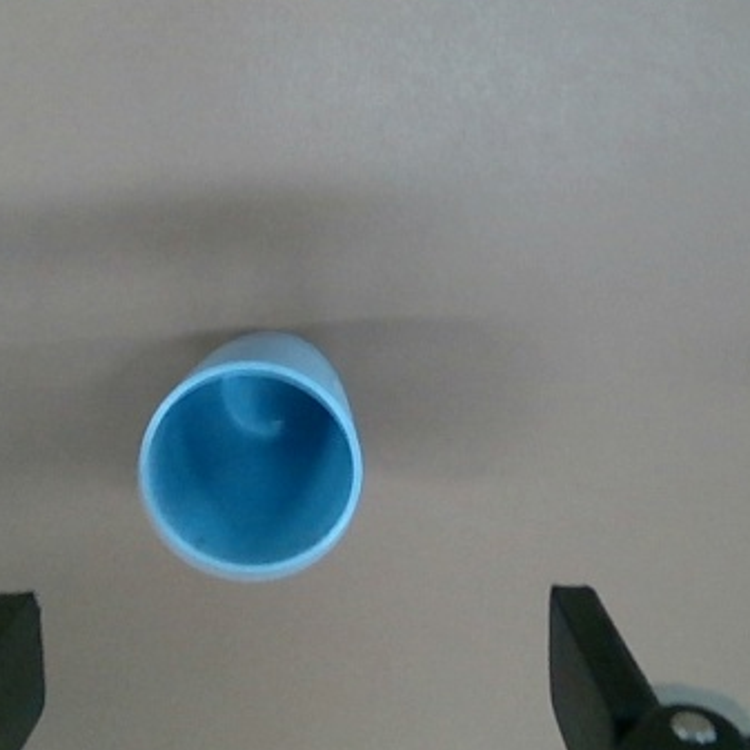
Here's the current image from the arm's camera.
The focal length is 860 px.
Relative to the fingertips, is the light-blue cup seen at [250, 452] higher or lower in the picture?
Higher
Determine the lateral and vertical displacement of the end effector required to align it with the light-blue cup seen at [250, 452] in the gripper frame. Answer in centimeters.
Left by 3.2 cm, down by 3.5 cm
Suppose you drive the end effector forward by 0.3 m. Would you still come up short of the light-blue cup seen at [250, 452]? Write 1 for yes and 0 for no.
0
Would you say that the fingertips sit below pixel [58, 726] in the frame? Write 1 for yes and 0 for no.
0
